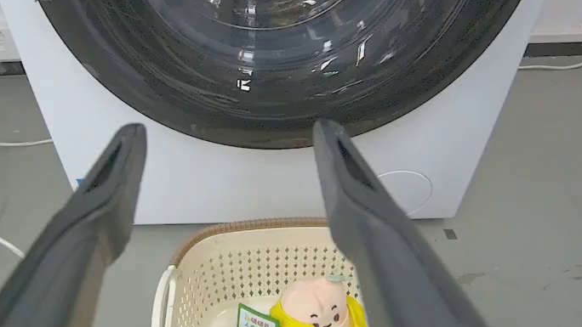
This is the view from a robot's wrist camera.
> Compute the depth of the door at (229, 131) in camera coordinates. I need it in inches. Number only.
19.4
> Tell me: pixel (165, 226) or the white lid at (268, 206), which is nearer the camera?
not in view
